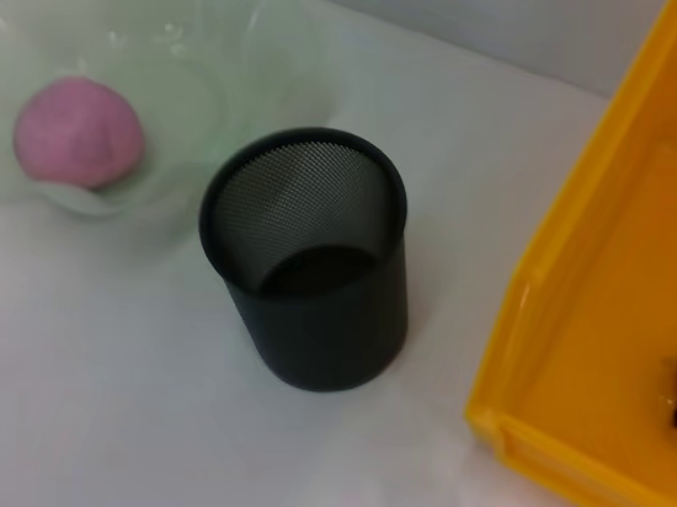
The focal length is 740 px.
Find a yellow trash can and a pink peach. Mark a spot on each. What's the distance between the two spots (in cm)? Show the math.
Yellow trash can: at (588, 324), depth ~ 35.8 cm
Pink peach: at (78, 132), depth ~ 39.0 cm
Offset in the image plane ~ 27.2 cm
Depth offset = 39.0 - 35.8 = 3.2 cm
Total distance = sqrt(offset in the image plane**2 + depth offset**2) = sqrt(27.2**2 + 3.2**2) = 27.4 cm
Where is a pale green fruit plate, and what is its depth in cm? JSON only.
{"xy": [233, 27], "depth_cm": 47.4}
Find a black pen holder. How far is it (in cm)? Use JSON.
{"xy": [312, 262], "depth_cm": 38.7}
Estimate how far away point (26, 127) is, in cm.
39.1
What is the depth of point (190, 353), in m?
0.37
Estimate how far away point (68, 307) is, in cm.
39.4
